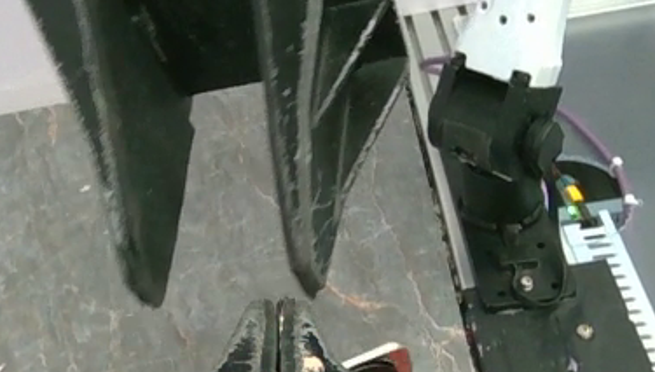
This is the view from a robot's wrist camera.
- How far is pixel (x=503, y=194) away from pixel (x=523, y=152)?
A) 5.7 centimetres
B) 12.4 centimetres
C) 2.7 centimetres
D) 1.2 centimetres
- A
- Tell me if pixel (x=647, y=124) is beyond 41 centimetres from the camera.
A) No
B) Yes
- B
- What's the camera's distance to pixel (x=523, y=152)?
A) 24.6 centimetres
B) 11.5 centimetres
C) 52.9 centimetres
D) 5.3 centimetres
- C
- If I'm looking through this camera, how far away is pixel (x=453, y=369)?
A) 53.9 centimetres
B) 32.3 centimetres
C) 11.6 centimetres
D) 19.4 centimetres
- A
- What is the distance between the camera and pixel (x=236, y=179)?
A) 33.2 centimetres
B) 71.1 centimetres
C) 152.0 centimetres
- B
- Less than 100 centimetres from the camera: is that where pixel (x=505, y=98) is?
A) No
B) Yes
- B
